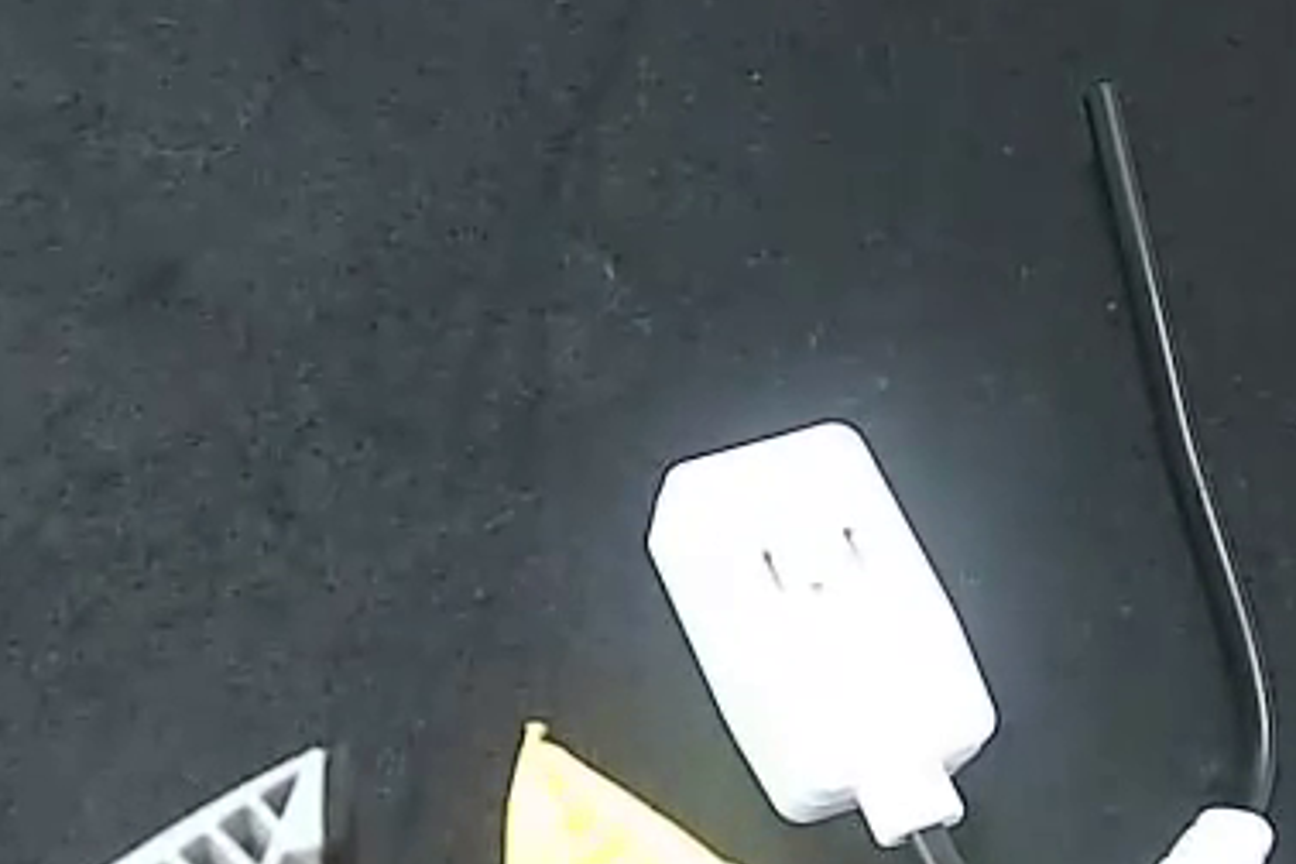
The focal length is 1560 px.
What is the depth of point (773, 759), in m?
0.200
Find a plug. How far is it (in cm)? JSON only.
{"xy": [814, 608], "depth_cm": 20.3}
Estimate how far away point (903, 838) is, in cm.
19.7
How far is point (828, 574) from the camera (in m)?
0.207
